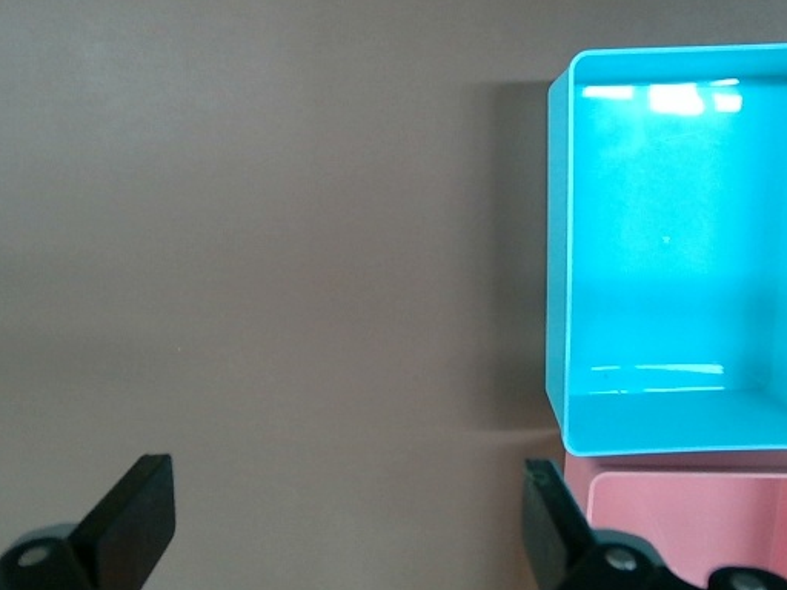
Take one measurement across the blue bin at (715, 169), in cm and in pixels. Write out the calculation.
Actual size ≈ 31.8 cm
Opposite edges: (713, 46), (713, 449)
Apparent size = 449 - 46 = 403 px
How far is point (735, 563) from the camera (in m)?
0.605
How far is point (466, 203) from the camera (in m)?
0.546
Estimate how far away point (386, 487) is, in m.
0.594
